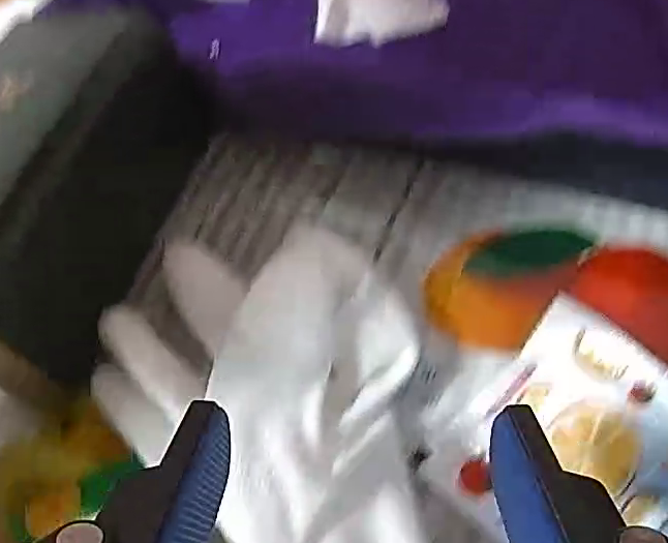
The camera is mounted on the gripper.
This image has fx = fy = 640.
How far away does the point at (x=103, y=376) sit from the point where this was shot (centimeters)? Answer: 19.2
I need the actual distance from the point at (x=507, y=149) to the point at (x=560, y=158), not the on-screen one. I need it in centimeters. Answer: 1.6
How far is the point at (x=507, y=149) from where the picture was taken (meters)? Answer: 0.179
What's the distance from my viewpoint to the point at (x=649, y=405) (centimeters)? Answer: 14.8
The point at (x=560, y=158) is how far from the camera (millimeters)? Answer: 173
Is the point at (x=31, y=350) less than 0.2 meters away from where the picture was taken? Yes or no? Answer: Yes
